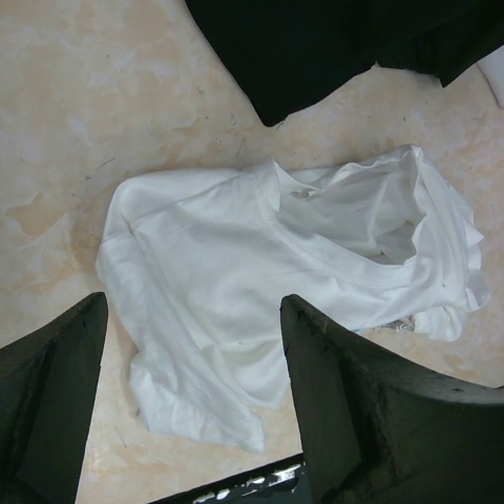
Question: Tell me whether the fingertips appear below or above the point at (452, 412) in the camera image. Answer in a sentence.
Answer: The fingertips appear above the point at (452, 412) in the camera image.

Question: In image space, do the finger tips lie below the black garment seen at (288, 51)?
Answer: Yes.

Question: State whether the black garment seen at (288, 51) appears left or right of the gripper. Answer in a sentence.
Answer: Relative to my fingers, the black garment is on my right.

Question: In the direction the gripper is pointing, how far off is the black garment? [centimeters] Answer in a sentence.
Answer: The axial distance from the jaws to the black garment is 30.3 centimetres.

